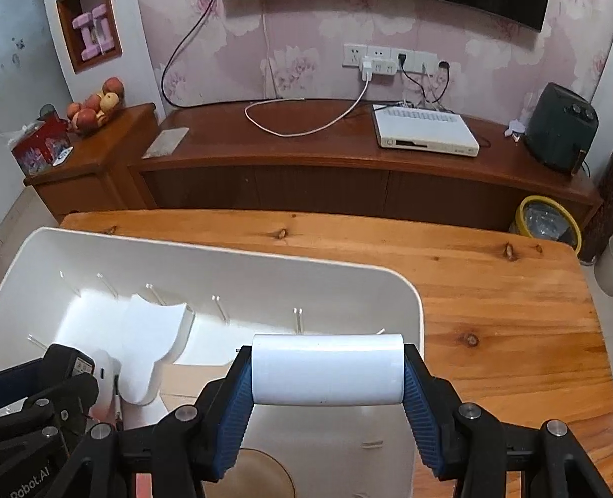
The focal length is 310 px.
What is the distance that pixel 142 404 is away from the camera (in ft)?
0.604

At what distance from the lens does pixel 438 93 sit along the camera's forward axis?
99.5 cm

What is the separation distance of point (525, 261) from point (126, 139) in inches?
43.36

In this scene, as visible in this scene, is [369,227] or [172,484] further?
[369,227]

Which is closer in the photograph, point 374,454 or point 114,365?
point 374,454

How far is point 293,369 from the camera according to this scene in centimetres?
9.5

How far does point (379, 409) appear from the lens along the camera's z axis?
0.173 meters

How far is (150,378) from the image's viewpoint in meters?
0.187

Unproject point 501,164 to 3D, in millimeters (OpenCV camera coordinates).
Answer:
(624, -287, 833)

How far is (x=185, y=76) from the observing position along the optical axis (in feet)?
3.402

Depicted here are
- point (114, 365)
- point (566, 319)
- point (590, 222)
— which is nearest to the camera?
point (114, 365)

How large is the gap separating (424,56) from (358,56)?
23.6cm

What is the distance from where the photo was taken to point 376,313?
18.0 centimetres

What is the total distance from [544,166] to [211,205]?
1.218 meters

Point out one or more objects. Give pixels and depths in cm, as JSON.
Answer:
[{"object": "knotty pine table", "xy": [500, 299], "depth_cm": 23.4}, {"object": "white charger", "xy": [327, 369], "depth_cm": 9.4}, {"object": "large white plastic bin", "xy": [417, 314], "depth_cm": 13.9}]

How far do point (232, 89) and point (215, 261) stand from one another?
1.137 metres

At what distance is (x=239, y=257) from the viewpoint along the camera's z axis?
16.8 cm

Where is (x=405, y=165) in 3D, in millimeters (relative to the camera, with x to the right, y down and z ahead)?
(278, -242, 833)
